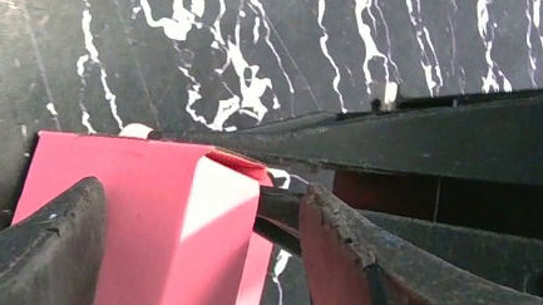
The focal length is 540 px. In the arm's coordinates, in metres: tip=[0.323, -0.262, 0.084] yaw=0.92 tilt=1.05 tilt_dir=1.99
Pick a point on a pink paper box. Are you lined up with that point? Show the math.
Pink paper box: at (186, 256)
Spot straight below the gripper: (82, 168)
Offset right in the image: about -0.011 m (measured parallel to the ground, though from here the point appears right of the landing spot)
Offset up in the image: about -0.016 m
Image right, in the arm's axes = (cos(yaw), sin(yaw)) = (cos(0.92), sin(0.92)) = (0.606, 0.796)
Image up, in the arm's axes = (-sin(yaw), cos(yaw)) = (-0.796, 0.606)
Move = offset right * image right + offset up * image up = -0.011 * (0.606, 0.796) + (-0.016) * (-0.796, 0.606) = (0.006, -0.018) m
Goal = tip + move = (0.323, -0.262) + (0.006, -0.018) = (0.329, -0.280) m
Distance to move = sqrt(0.006^2 + (-0.018)^2) = 0.019 m
Lined up (within 0.02 m)? 0.019 < 0.02, so yes
